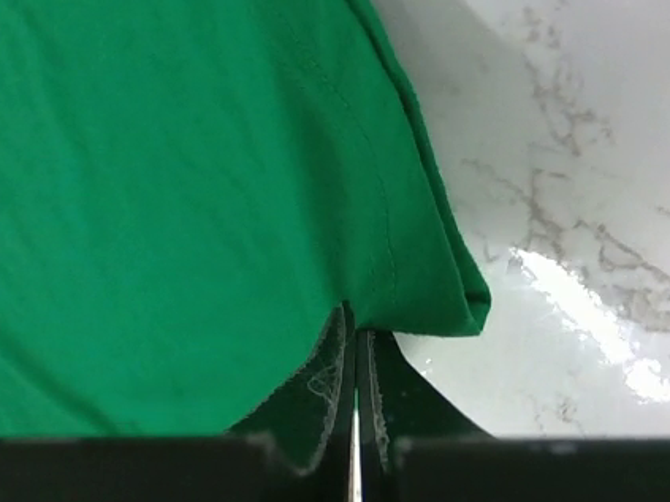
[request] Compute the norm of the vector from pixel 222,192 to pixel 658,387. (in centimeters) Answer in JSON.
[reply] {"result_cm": 14.3}
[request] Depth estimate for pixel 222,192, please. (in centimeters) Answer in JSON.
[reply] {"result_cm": 20.7}
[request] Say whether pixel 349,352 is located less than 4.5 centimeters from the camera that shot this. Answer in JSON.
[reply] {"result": false}
